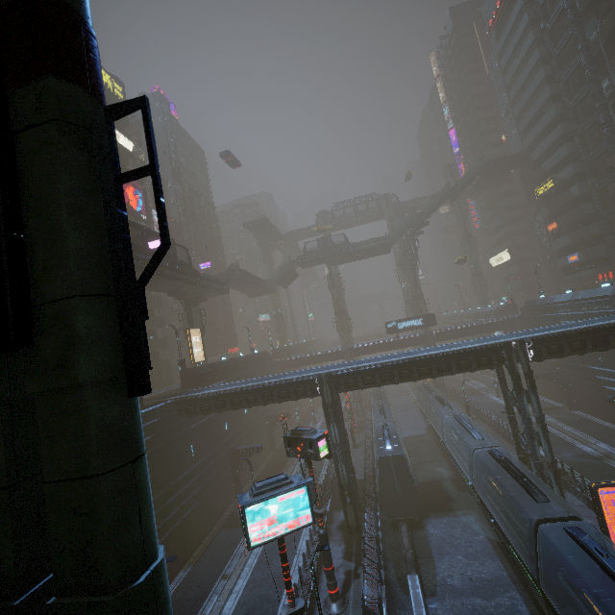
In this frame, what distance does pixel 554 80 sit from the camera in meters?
44.4

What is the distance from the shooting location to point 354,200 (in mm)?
78438

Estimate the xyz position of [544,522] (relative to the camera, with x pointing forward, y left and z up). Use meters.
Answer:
(13.81, -10.64, -9.65)

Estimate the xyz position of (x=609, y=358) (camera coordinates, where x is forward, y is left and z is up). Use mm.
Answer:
(30734, -30206, -5138)

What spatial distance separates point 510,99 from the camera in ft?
175

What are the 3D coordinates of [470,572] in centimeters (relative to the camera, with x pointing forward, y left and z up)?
(1880, -996, -1618)

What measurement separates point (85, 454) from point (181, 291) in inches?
1413

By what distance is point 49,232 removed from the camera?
331 centimetres

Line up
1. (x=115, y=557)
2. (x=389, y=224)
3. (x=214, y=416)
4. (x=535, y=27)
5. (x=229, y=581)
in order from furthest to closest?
(x=389, y=224) → (x=535, y=27) → (x=214, y=416) → (x=229, y=581) → (x=115, y=557)

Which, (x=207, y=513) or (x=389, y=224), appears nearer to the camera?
(x=207, y=513)

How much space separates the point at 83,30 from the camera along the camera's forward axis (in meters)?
3.85

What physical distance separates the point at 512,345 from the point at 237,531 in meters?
27.0

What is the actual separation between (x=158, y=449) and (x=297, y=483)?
15.6 meters

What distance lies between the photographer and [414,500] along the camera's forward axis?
76.4 feet

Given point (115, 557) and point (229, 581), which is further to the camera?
point (229, 581)

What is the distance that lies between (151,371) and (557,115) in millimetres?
66054

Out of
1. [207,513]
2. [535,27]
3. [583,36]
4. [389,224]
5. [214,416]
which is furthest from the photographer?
[389,224]

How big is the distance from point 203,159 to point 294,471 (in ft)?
219

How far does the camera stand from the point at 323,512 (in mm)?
17328

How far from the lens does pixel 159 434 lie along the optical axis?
23031 mm

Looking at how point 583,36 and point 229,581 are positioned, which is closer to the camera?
point 229,581

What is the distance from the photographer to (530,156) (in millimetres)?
51156

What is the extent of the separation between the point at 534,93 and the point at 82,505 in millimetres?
67876
